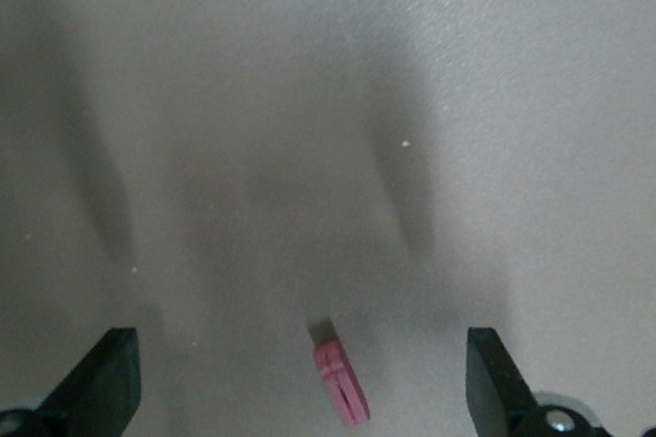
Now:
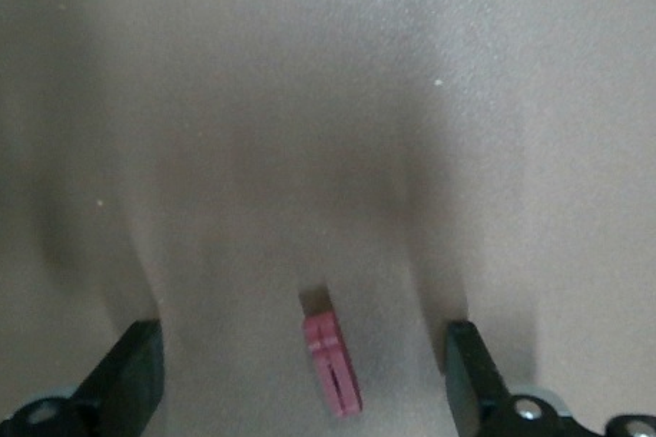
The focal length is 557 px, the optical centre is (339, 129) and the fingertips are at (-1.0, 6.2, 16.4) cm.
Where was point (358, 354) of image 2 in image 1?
[363, 369]
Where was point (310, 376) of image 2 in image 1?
[323, 394]
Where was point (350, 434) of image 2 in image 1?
out of view
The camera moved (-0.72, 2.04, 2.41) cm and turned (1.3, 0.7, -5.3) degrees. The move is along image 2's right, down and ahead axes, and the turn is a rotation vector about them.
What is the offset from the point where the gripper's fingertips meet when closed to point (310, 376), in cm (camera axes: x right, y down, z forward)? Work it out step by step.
Match in image 1: (323, 394)
Lens distortion: small
Without the rotation = (323, 394) rotated by (-1.3, -0.7, 5.3) degrees = (291, 407)
Shift in y = 407 - 376 = 31 px
Pixels from centre = 407 - 129 = 278 px
Depth = (focal length * move down - pixels from centre * move ahead) / shift = (557 * 2.04 - 278 * 2.41) / 31 = (1136.28 - 669.98) / 31 = 466.3 / 31 = 15.0 cm
Right of the camera = (x - centre x) * depth / focal length = (310 - 339) * 15.0 / 557 = -0.8 cm
Down from the camera = (y - centre y) * depth / focal length = (376 - 129) * 15.0 / 557 = 6.7 cm
From the fingertips = (right, down, depth) - fingertips = (-0.8, 6.7, 15.0) - (-1.0, 6.2, 16.4) = (0.2, 0.5, -1.4) cm
Between the fingers? yes
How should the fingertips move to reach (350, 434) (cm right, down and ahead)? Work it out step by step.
Match in image 1: out of view, so can't triangulate
Depth: about 15.2 cm
Right of the camera = (x - centre x) * depth / focal length = (350 - 339) * 15.2 / 557 = 0.3 cm
Down from the camera = (y - centre y) * depth / focal length = (434 - 129) * 15.2 / 557 = 8.3 cm
From the fingertips = (right, down, depth) - fingertips = (0.3, 8.3, 15.2) - (-1.0, 6.2, 16.4) = (1.3, 2.1, -1.2) cm
Between the fingers? no
